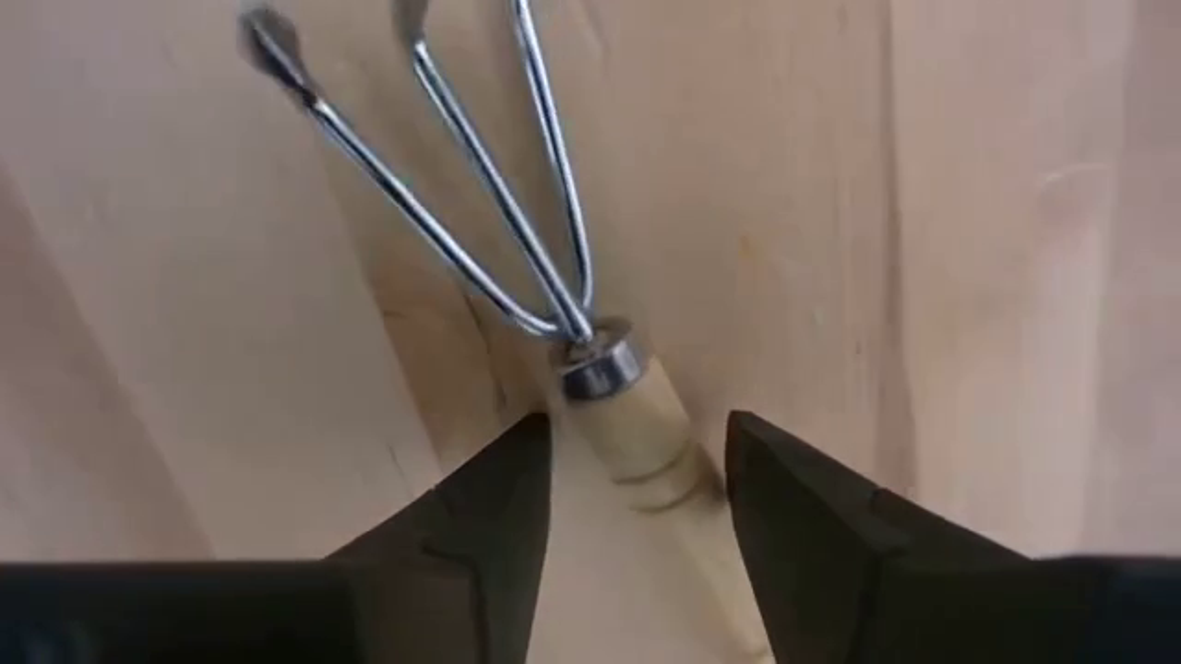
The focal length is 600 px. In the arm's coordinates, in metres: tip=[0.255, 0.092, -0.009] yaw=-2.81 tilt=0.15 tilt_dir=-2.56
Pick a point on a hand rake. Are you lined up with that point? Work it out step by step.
Hand rake: pixel (556, 321)
Spot straight below the gripper: (643, 437)
Offset right in the image ≈ -0.016 m
Offset up in the image ≈ 0.022 m
Image right, in the arm's axes = (cos(yaw), sin(yaw)) = (cos(-2.81), sin(-2.81)) = (-0.946, -0.326)
Image up, in the arm's axes = (-sin(yaw), cos(yaw)) = (0.326, -0.946)
Move = offset right * image right + offset up * image up = -0.016 * (-0.946, -0.326) + 0.022 * (0.326, -0.946) = (0.022, -0.016) m
Goal = tip + move = (0.255, 0.092) + (0.022, -0.016) = (0.277, 0.076) m
Distance to move = sqrt(0.022^2 + (-0.016)^2) = 0.027 m
Lined up (within 0.02 m)? 0.027 >= 0.02, so no
